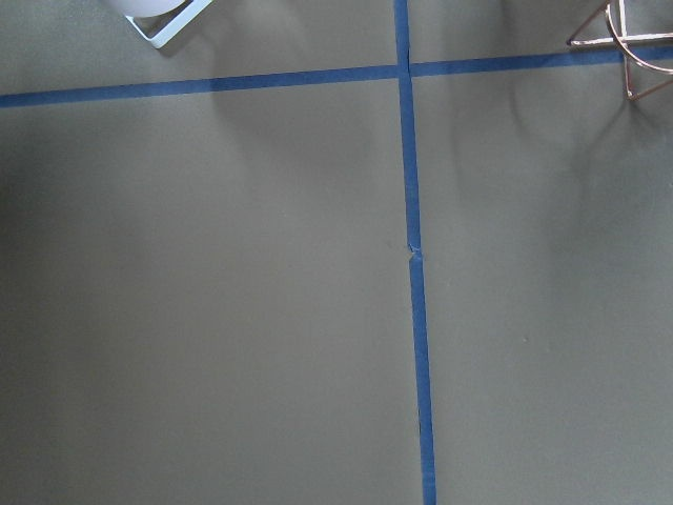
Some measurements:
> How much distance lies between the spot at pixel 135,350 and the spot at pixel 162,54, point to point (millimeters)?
224 mm
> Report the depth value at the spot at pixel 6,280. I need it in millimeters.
372 mm
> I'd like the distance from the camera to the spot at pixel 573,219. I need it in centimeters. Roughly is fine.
36 cm
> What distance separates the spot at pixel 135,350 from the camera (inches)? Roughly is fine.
15 in
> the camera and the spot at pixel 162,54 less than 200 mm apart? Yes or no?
no
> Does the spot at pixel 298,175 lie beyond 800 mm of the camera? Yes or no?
no
